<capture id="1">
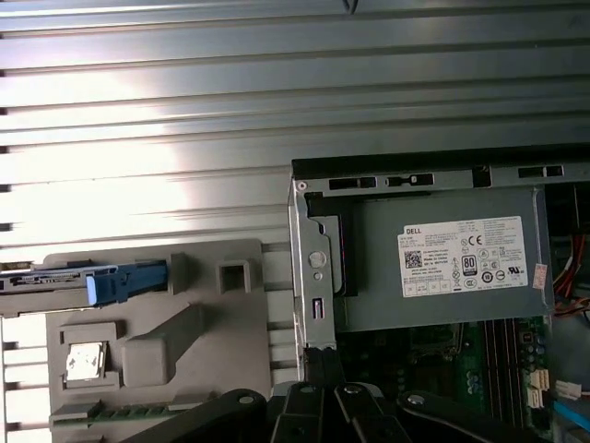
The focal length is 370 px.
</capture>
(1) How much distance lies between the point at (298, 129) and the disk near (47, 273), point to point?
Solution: about 25.6cm
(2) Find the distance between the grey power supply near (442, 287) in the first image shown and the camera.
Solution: about 21.7cm
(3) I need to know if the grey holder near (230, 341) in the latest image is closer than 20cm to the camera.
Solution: no
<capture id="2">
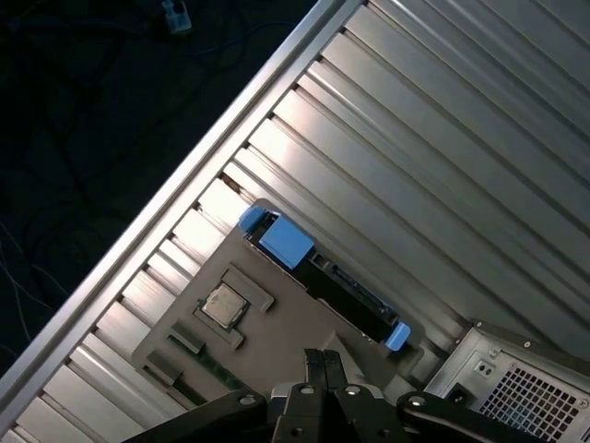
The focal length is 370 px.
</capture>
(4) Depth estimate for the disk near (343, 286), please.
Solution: about 21.6cm
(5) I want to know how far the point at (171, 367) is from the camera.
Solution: about 34.8cm
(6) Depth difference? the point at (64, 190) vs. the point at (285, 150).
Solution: about 77.8cm
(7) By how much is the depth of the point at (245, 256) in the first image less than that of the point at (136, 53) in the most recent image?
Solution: 79.9cm
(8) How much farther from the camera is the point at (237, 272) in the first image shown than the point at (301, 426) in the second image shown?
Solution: 26.0cm
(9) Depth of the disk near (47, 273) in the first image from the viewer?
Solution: about 22.0cm
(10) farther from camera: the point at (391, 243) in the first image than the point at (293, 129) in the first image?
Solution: no
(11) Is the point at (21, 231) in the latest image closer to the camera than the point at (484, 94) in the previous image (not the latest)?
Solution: no
